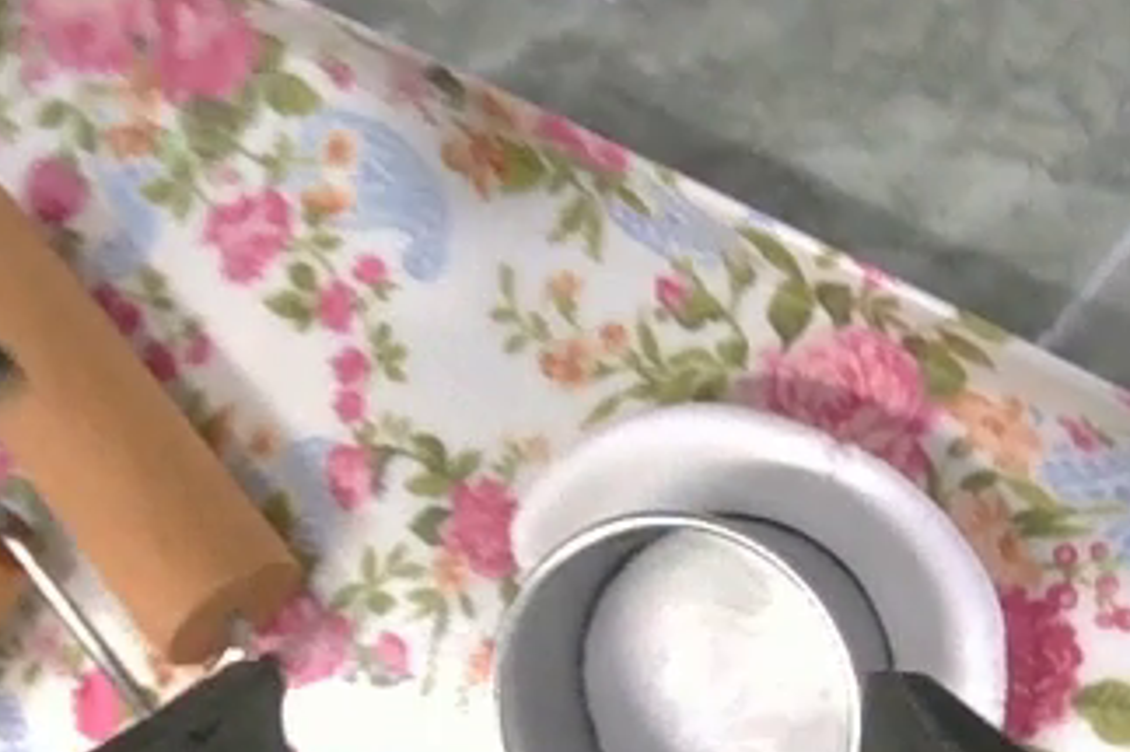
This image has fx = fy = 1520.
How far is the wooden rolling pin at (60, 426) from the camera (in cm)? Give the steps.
True size: about 2.9 cm
Opposite edges: (16, 461), (140, 364)
Apparent size = sqrt((140 - 16)^2 + (461 - 364)^2) = 157 px
Distance from the camera = focal length * true size / apparent size = 1520 * 2.9 / 157 = 28.1 cm
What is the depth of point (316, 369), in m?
0.290
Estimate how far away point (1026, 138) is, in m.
0.242
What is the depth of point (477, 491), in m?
0.279
